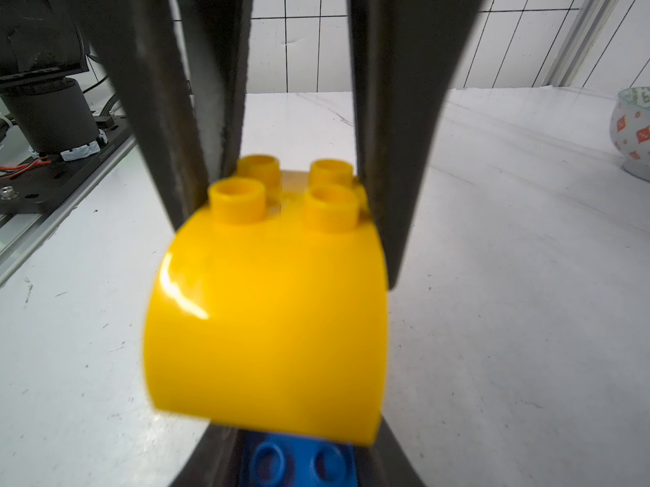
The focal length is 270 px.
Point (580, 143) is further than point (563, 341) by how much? about 19.5 centimeters
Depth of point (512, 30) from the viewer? about 53.9 centimeters
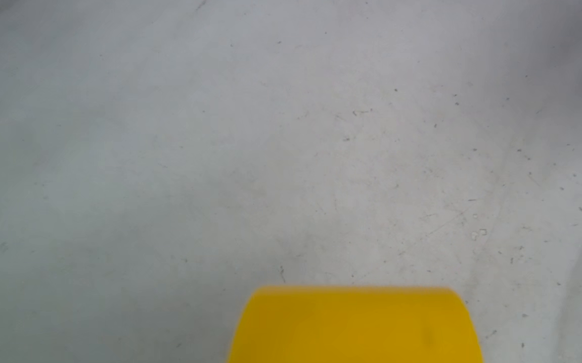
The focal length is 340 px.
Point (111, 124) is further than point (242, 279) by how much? about 4.2 centimeters
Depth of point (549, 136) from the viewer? about 15.5 centimeters
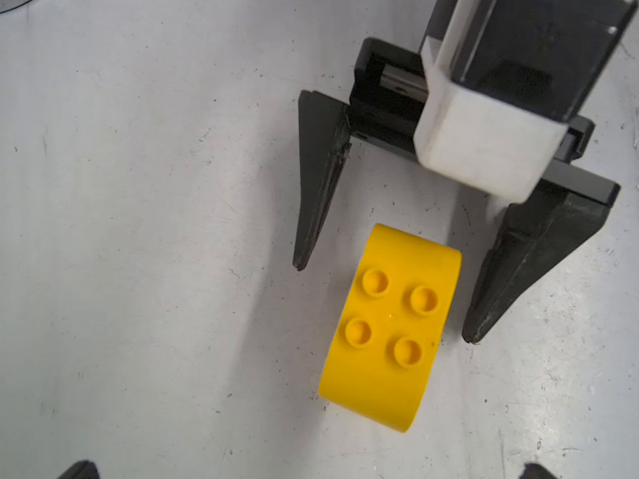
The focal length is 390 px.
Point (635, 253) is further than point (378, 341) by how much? about 8.6 centimeters
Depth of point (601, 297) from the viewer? about 21.0 centimeters
